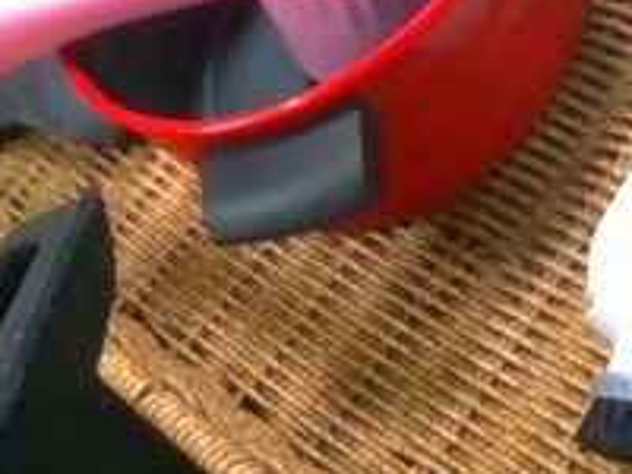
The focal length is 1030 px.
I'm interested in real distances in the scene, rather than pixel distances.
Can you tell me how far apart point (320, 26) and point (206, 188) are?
2.16 inches

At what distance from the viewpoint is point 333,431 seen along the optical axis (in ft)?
0.914

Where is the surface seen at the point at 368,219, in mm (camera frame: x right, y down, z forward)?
(15, -4, 281)

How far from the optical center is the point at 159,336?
12.70 inches

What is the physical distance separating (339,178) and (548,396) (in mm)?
78

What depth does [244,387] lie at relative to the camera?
0.976 feet

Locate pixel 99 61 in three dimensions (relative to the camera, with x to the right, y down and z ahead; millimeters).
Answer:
(-60, -49, 295)

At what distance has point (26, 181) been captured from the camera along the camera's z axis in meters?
0.382

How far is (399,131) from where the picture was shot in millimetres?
250

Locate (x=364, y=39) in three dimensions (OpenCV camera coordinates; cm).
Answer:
(1.3, -5.1, 27.0)

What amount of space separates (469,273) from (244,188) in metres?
0.072

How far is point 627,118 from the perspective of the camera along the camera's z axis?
0.277 metres

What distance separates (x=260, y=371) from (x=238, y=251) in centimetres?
4.3

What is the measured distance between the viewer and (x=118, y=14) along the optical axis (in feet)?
0.923

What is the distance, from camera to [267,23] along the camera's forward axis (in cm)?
32.0

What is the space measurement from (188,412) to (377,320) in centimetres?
7.6

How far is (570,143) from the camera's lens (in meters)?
0.282
